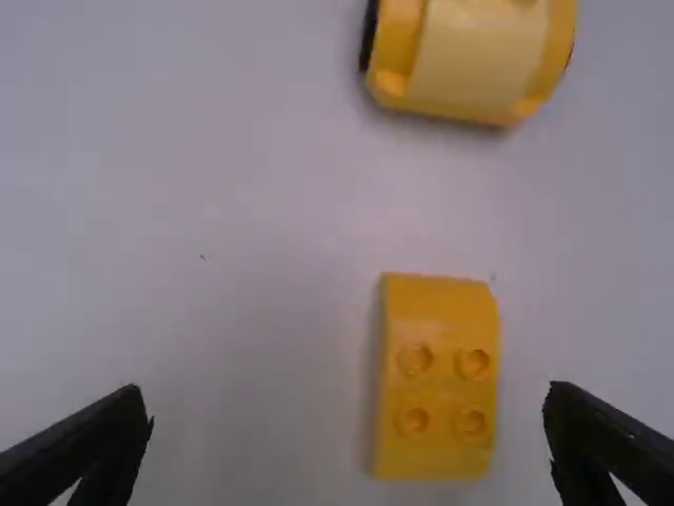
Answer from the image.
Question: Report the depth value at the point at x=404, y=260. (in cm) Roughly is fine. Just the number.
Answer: 14

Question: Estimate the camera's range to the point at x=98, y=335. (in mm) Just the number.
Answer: 125

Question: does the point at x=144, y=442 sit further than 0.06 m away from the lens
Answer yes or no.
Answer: yes

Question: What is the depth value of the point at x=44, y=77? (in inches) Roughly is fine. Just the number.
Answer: 5

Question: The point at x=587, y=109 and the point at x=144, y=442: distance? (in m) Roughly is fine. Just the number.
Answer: 0.17

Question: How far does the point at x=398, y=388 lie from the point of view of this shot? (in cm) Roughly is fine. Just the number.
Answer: 11

